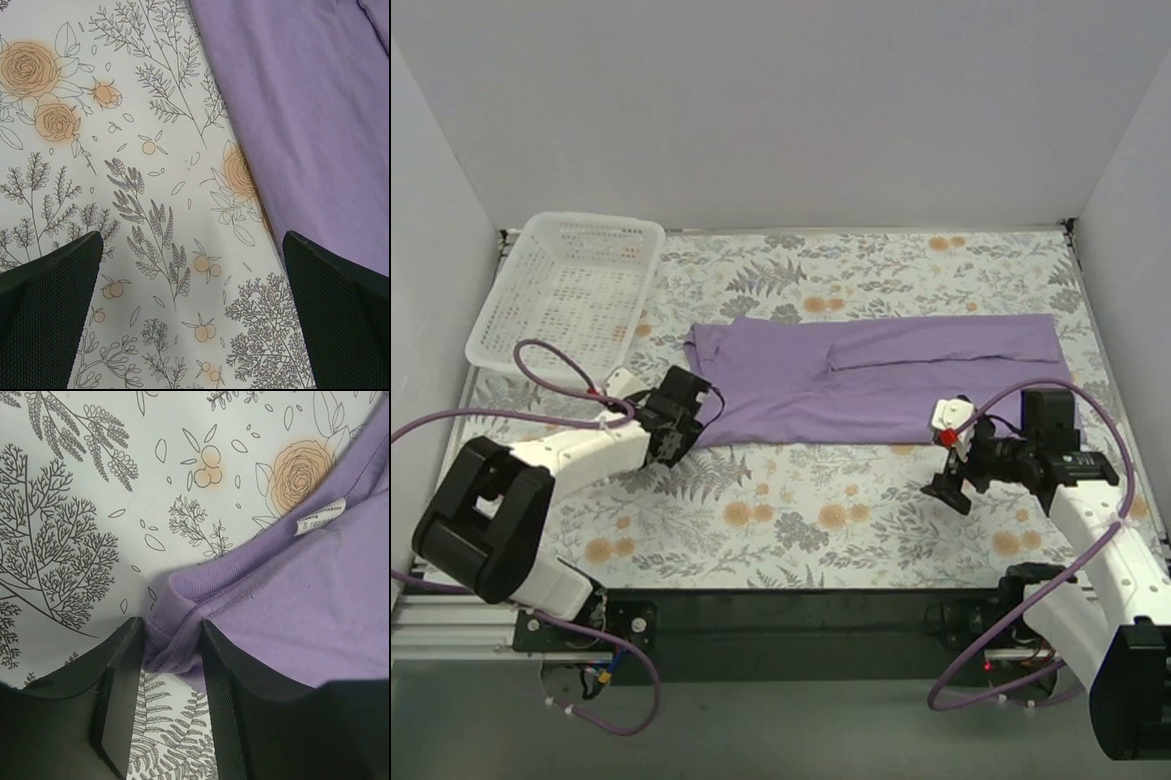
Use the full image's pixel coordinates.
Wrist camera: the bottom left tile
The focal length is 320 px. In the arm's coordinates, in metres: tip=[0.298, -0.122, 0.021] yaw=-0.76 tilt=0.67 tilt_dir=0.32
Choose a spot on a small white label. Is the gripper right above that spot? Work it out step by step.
Small white label: at (322, 516)
Where the gripper would land: (168, 626)
Offset right in the picture: about 0.076 m
Offset up in the picture: about 0.050 m
Picture right, in the arm's axes = (cos(yaw), sin(yaw)) = (cos(-0.76), sin(-0.76)) = (0.725, -0.689)
Picture up, in the arm's axes = (-sin(yaw), cos(yaw)) = (0.689, 0.725)
Move = offset right * picture right + offset up * picture up = 0.076 * (0.725, -0.689) + 0.050 * (0.689, 0.725) = (0.090, -0.016) m
Goal = tip + move = (0.298, -0.122) + (0.090, -0.016) = (0.388, -0.138) m
Distance to move = sqrt(0.090^2 + (-0.016)^2) = 0.091 m
Lined up (within 0.02 m)? 0.091 >= 0.02, so no
